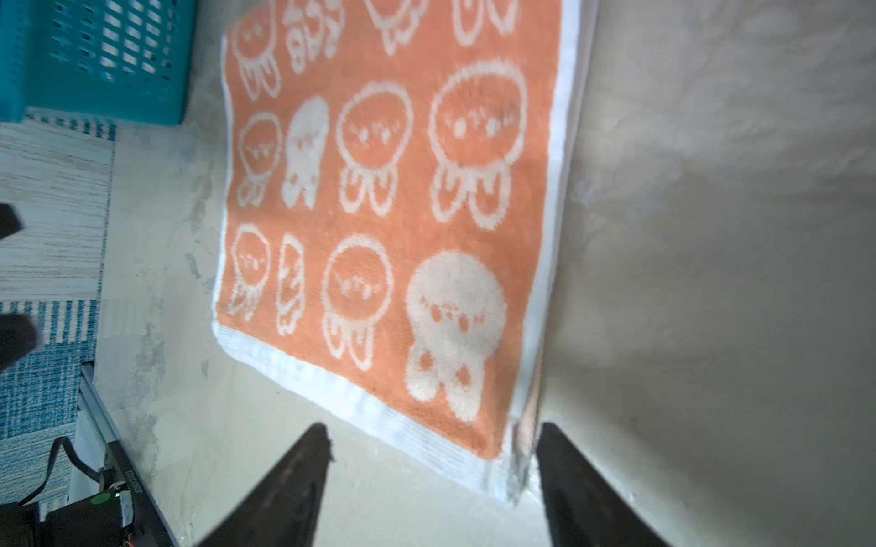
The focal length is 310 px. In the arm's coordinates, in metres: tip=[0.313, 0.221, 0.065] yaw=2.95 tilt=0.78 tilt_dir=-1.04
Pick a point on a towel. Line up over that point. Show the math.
Towel: at (403, 109)
Going straight down, the gripper lands at: (488, 402)
Error right in the image ≈ -0.041 m
Error up in the image ≈ 0.134 m
Image right, in the arm's axes = (cos(yaw), sin(yaw)) = (cos(2.95), sin(2.95)) = (-0.982, 0.190)
Image up, in the arm's axes = (-sin(yaw), cos(yaw)) = (-0.190, -0.982)
Move = error right × image right + error up × image up = -0.041 × (-0.982, 0.190) + 0.134 × (-0.190, -0.982) = (0.015, -0.139) m
Target = tip + move = (0.313, 0.221) + (0.015, -0.139) = (0.328, 0.082) m
Distance to move = √(0.015² + (-0.139)²) = 0.140 m
Lined up before the move (within 0.02 m)? 0.140 ≥ 0.02, so no
